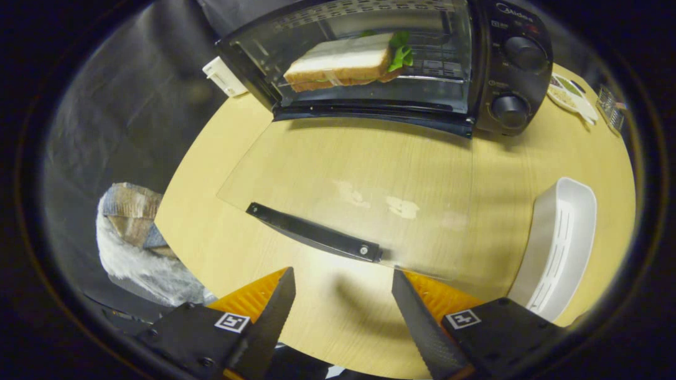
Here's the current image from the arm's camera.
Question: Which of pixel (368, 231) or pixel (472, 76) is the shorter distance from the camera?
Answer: It looks like pixel (472, 76) is nearer.

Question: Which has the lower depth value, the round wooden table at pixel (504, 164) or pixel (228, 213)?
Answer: The round wooden table at pixel (504, 164).

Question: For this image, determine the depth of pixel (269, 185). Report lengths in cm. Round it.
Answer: I'd say 29 centimetres.

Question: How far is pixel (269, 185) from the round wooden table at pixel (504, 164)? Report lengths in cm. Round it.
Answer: Looks like 31 centimetres.

